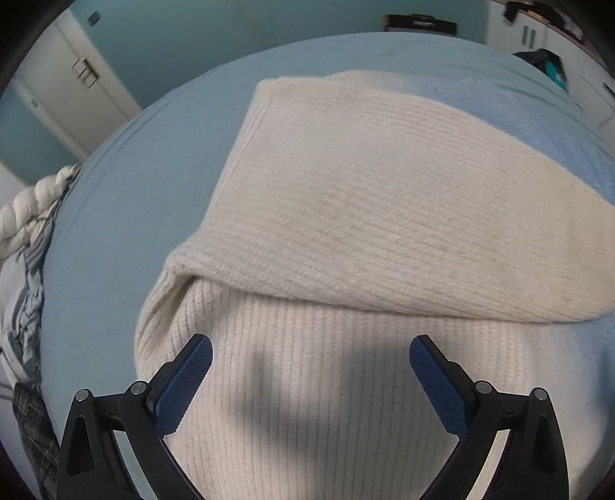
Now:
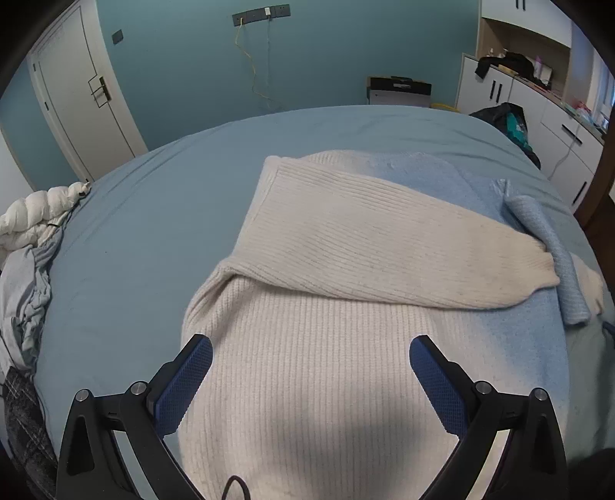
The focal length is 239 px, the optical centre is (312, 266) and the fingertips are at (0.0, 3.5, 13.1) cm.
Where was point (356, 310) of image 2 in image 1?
[415, 331]
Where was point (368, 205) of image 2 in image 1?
[421, 139]
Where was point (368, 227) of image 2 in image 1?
[426, 173]
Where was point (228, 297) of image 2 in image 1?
[188, 315]
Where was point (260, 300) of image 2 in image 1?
[245, 313]
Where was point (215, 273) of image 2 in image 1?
[163, 275]
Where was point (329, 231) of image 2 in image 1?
[362, 180]
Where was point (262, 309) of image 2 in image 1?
[249, 328]
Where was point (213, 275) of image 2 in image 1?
[161, 279]
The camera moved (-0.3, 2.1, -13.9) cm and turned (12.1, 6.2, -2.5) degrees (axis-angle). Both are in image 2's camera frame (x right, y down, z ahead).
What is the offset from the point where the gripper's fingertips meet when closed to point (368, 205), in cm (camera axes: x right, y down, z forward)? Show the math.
Same point in image 1: (421, 139)
Lens distortion: too large to triangulate
Estimated depth ≈ 34.2 cm
Right of the camera ≈ 8.4 cm
Down from the camera ≈ -9.0 cm
From the fingertips = (right, down, depth) - fingertips = (8.4, -9.0, 34.2) - (0.0, 3.5, 13.1) = (8.4, -12.5, 21.1) cm
Between the fingers? no
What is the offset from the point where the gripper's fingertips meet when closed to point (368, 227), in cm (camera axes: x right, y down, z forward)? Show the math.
Same point in image 1: (426, 173)
Lens distortion: too large to triangulate
Estimated depth ≈ 32.7 cm
Right of the camera ≈ 7.8 cm
Down from the camera ≈ -5.5 cm
From the fingertips = (right, down, depth) - fingertips = (7.8, -5.5, 32.7) - (0.0, 3.5, 13.1) = (7.8, -9.0, 19.6) cm
Between the fingers? no
